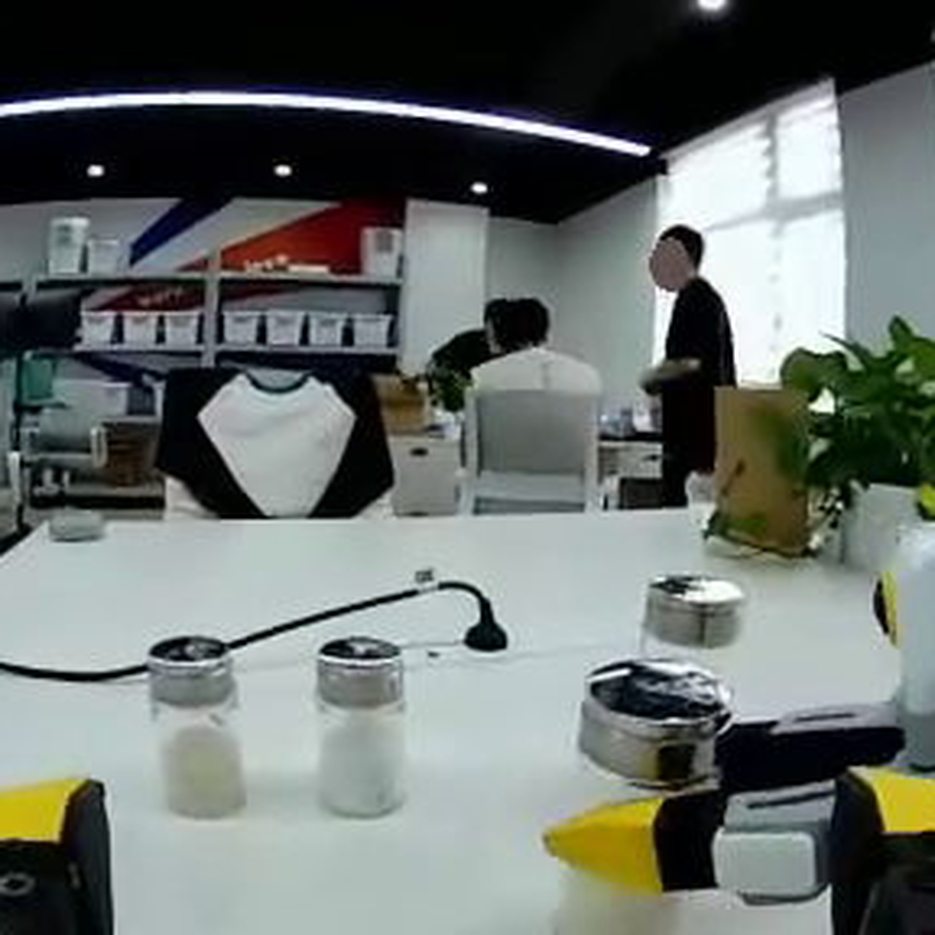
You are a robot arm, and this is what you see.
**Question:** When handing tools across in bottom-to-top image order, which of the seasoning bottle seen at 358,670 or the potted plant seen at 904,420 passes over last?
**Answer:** The potted plant

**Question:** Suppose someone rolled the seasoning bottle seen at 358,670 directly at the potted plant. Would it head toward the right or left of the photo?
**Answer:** Right

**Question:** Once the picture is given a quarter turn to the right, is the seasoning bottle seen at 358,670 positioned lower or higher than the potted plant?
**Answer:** Higher

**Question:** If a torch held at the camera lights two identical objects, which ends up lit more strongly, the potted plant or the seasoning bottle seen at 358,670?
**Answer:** The seasoning bottle

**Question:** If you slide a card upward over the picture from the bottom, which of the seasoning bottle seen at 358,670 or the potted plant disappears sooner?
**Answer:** The seasoning bottle

